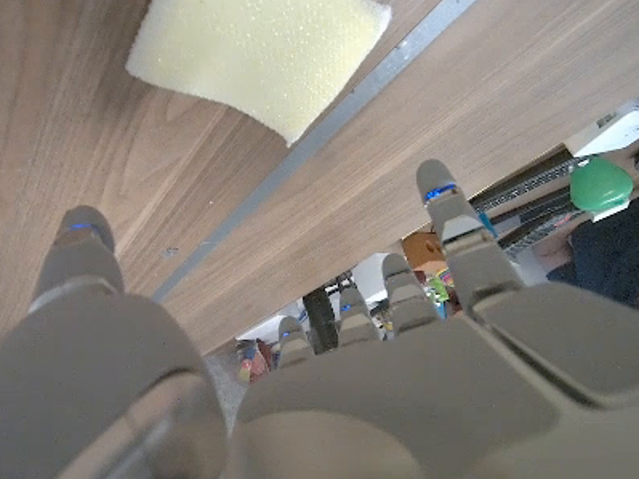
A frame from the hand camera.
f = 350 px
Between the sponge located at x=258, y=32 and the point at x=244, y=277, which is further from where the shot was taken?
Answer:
The point at x=244, y=277.
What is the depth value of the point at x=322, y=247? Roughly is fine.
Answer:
438 mm.
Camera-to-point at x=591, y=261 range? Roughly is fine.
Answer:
1240 mm.
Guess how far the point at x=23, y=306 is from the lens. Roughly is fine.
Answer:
306 mm.
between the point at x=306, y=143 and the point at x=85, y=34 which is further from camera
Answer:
The point at x=306, y=143.
